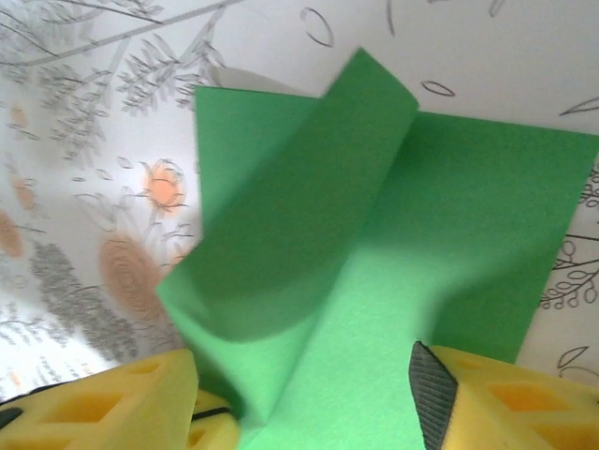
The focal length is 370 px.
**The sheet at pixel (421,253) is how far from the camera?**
94 mm or so.

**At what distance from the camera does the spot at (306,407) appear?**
Around 130 mm.

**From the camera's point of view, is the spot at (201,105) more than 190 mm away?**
No

